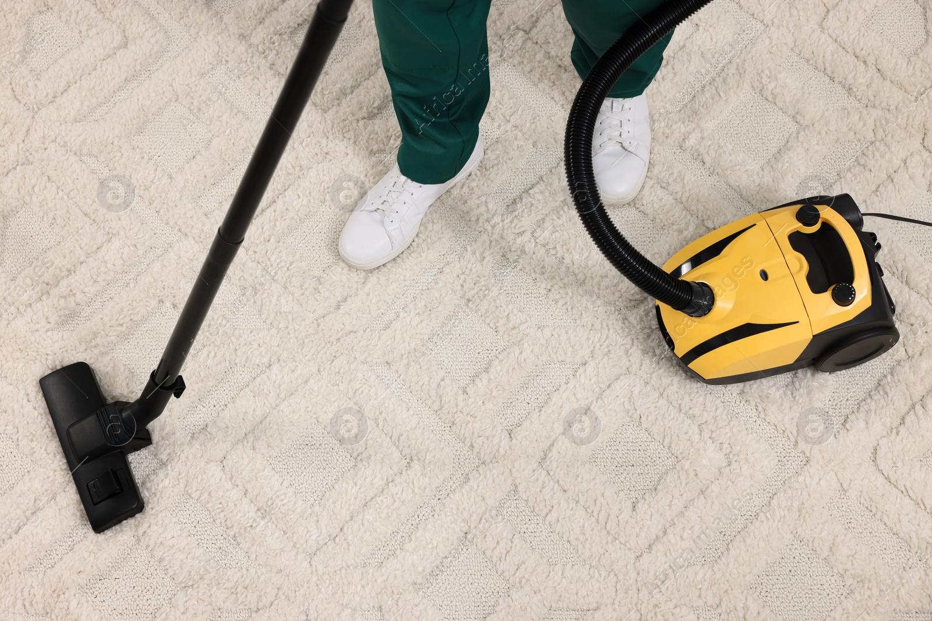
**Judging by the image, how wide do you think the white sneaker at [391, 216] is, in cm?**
11.0 cm.

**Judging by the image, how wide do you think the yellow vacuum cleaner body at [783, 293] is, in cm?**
23.1 cm.

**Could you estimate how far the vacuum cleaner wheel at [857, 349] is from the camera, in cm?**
121.6 cm.

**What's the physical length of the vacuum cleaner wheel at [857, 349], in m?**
0.137 m.

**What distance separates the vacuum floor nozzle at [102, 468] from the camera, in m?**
1.200 m.

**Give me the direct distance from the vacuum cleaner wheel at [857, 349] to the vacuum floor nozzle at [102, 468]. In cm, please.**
115.3 cm.

